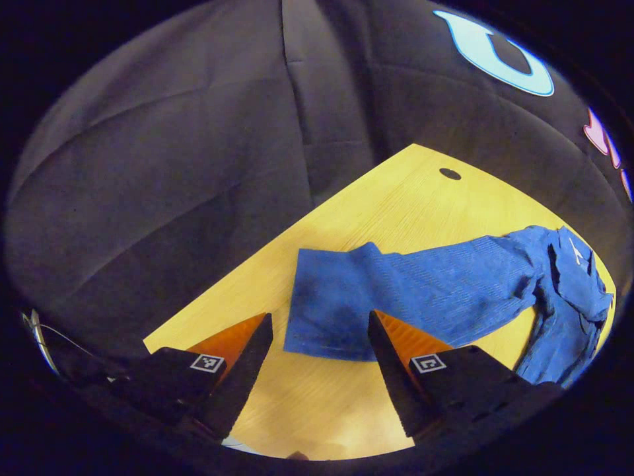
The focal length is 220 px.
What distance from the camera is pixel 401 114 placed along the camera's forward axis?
477 millimetres

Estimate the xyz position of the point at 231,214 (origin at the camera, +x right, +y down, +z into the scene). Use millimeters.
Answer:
(-272, -86, 630)

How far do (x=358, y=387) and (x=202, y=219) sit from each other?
61.7cm

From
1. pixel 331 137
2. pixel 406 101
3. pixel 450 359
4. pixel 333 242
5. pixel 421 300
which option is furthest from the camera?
pixel 331 137

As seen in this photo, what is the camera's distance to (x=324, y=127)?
593mm

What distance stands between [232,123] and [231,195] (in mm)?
246

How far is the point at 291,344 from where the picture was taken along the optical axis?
6.86 inches

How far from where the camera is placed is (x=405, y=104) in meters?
0.441

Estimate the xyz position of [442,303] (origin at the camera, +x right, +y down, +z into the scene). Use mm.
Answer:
(138, 81, 193)

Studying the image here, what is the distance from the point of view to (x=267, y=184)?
64.7 centimetres

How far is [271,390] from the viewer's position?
141 millimetres

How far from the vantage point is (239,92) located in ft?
1.306

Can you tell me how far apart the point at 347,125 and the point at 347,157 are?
5.47 inches

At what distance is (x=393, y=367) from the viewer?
0.269 feet

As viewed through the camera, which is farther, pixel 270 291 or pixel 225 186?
pixel 225 186

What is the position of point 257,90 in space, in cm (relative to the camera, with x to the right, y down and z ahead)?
(-16.1, -45.1, 42.1)

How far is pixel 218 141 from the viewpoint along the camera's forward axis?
18.28 inches

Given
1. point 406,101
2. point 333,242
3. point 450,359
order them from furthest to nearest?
point 406,101 > point 333,242 > point 450,359

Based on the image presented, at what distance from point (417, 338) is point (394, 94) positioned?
2.092 feet

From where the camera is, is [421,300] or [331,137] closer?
[421,300]

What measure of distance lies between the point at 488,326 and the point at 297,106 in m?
0.719

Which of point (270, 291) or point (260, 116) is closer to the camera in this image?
point (270, 291)

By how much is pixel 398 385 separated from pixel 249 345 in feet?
0.267
